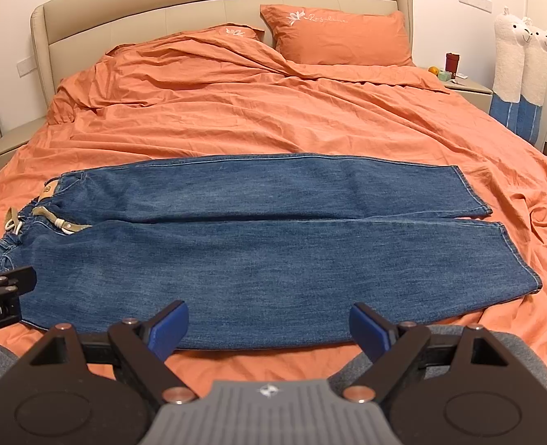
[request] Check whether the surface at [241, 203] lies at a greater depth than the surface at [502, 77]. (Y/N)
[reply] N.
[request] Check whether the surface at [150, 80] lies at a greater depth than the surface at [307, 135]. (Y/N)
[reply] Y.
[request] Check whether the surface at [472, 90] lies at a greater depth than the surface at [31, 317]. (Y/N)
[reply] Y.
